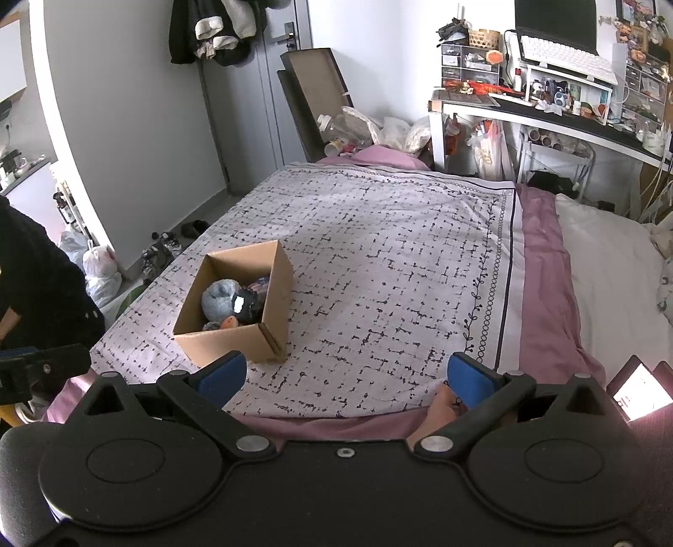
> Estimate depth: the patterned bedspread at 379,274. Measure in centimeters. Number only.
56.7
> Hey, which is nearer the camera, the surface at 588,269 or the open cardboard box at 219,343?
open cardboard box at 219,343
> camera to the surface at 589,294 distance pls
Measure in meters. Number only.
0.478
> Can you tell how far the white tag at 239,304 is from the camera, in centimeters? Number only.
44.0
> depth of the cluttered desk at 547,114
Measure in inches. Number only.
27.8
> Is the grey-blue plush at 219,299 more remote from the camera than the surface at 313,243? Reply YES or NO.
NO.
